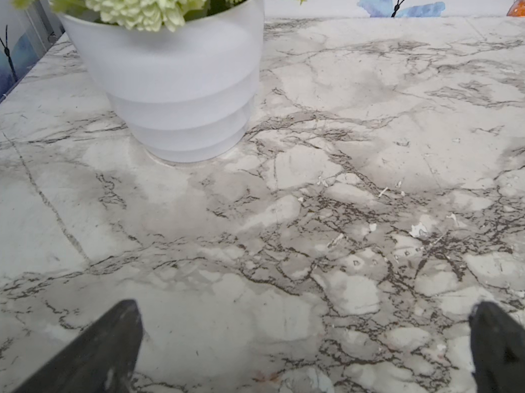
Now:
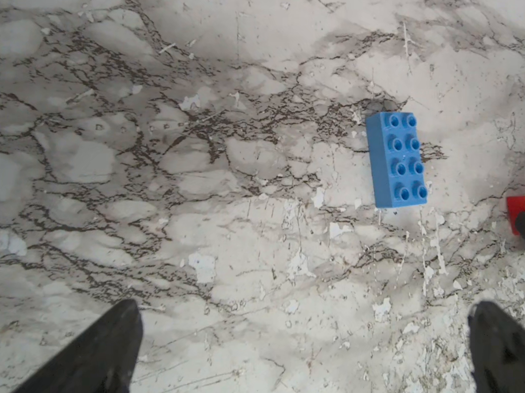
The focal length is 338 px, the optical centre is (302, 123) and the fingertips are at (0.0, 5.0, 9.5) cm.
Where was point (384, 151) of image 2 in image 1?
out of view
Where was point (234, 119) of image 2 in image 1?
[461, 236]
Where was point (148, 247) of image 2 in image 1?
[438, 379]
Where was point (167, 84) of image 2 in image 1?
[394, 219]
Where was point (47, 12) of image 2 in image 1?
[299, 187]
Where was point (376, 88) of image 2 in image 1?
out of view
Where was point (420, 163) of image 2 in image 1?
out of view
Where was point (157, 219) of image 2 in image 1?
[435, 346]
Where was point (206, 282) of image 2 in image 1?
out of view
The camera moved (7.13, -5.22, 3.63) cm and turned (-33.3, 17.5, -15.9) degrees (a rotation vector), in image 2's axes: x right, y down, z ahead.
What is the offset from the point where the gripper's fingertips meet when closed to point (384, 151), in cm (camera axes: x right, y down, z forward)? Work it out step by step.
Same point in image 1: out of view, so can't triangulate
Depth ≈ 24.0 cm
Right of the camera = (x - centre x) × depth / focal length = (384 - 302) × 24.0 / 338 = 5.8 cm
Down from the camera = (y - centre y) × depth / focal length = (151 - 123) × 24.0 / 338 = 2.0 cm
Offset = (right, down, depth) - fingertips = (5.8, 2.0, 24.0) - (0.0, 5.0, 9.5) = (5.8, -3.0, 14.5) cm
Would the fingertips close on that exact spot? no
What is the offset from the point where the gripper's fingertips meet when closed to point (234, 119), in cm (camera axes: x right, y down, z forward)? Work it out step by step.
Same point in image 1: (461, 236)
Lens distortion: small
Corrected for the turn = (461, 236) rotated by (33.3, -17.5, 15.9) degrees = (337, 55)
Shift in x = 337 - 234 = 103 px
Pixels from centre = 337 - 302 = 35 px
Depth = (focal length × move right - pixels from centre × move ahead) / shift = (338 × 7.13 - 35 × 3.63) / 103 = (2409.94 - 127.05) / 103 = 2282.89 / 103 = 22.2 cm
Right of the camera = (x - centre x) × depth / focal length = (234 - 302) × 22.2 / 338 = -4.5 cm
Down from the camera = (y - centre y) × depth / focal length = (119 - 123) × 22.2 / 338 = -0.3 cm
Offset = (right, down, depth) - fingertips = (-4.5, -0.3, 22.2) - (0.0, 5.0, 9.5) = (-4.5, -5.3, 12.7) cm
Would the fingertips close on that exact spot? no
